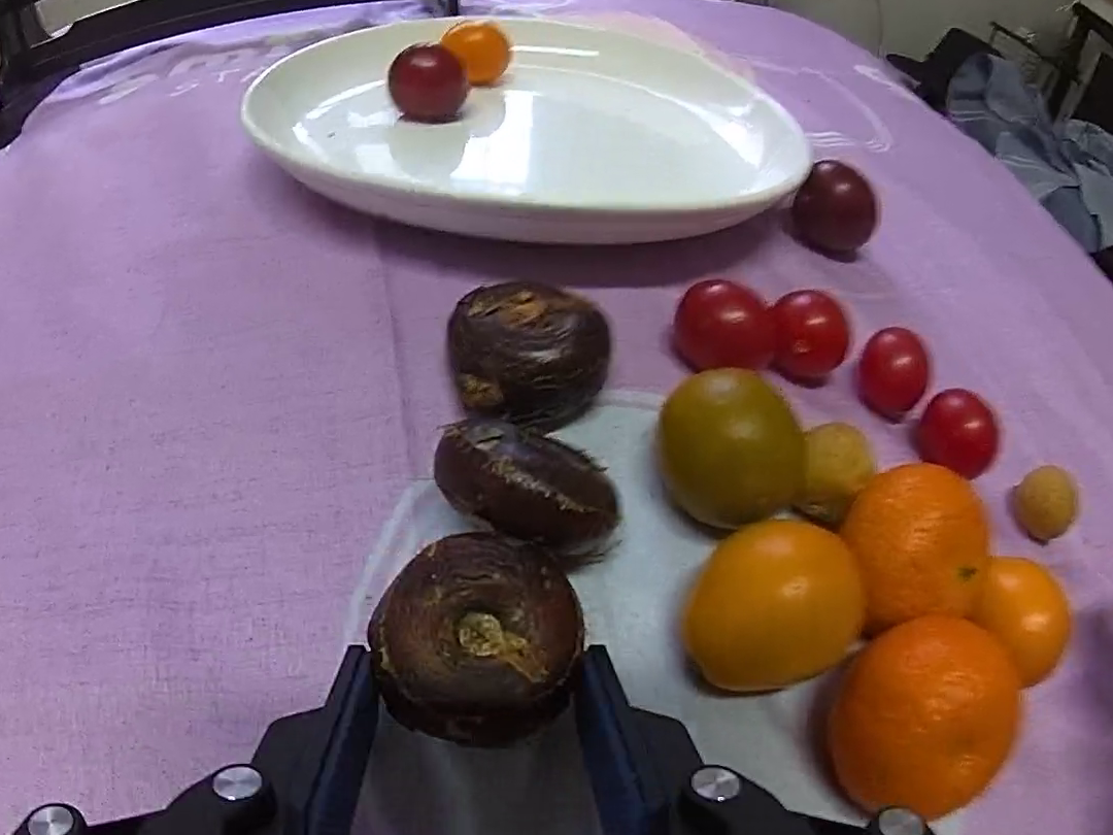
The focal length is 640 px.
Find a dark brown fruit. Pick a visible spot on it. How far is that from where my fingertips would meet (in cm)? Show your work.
Where the fingertips would meet: pixel (472, 673), depth ≈ 13.1 cm
Dark brown fruit: pixel (474, 632), depth ≈ 11.7 cm
Forward = object depth - fingertip depth = 11.7 - 13.1 = -1.4 cm
Right of the fingertips ≈ 0.0 cm
Down from the fingertips ≈ -1.2 cm
Total distance = sqrt(forward^2 + right^2 + down^2) = sqrt((-1.4)^2 + 0.0^2 + (-1.2)^2) = 1.8 cm
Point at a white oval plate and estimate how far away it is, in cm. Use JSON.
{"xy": [606, 134], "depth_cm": 26.1}
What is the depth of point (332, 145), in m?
0.245
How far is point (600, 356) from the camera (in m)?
0.160
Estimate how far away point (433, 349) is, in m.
0.183
